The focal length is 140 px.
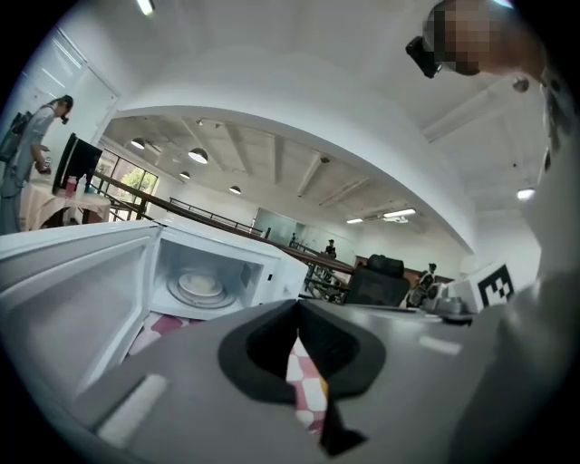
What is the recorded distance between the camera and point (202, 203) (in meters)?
5.017

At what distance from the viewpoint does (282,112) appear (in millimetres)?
1227

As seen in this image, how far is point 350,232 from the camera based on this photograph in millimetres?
6313

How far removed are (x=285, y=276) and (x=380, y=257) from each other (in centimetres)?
118.8

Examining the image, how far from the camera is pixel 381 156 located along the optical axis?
4.529 ft

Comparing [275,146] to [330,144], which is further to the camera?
[275,146]

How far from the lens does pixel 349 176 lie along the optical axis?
3944mm

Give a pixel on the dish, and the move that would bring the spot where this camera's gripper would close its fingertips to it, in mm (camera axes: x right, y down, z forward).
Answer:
(200, 285), offset (-325, 134, 294)

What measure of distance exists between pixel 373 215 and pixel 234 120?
517.4 cm

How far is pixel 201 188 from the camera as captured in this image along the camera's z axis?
5.009m

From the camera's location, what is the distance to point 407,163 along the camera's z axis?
1446mm

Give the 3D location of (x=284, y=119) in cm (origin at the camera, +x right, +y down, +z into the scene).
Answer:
(-8.9, -121.6, 122.3)

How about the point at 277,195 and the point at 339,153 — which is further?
the point at 277,195

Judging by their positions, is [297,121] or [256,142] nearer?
[297,121]

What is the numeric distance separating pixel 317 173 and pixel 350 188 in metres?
1.210

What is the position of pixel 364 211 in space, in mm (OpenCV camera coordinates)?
(2918, -826, 5108)

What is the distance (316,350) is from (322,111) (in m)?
1.987

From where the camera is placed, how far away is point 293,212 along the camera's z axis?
6019 mm
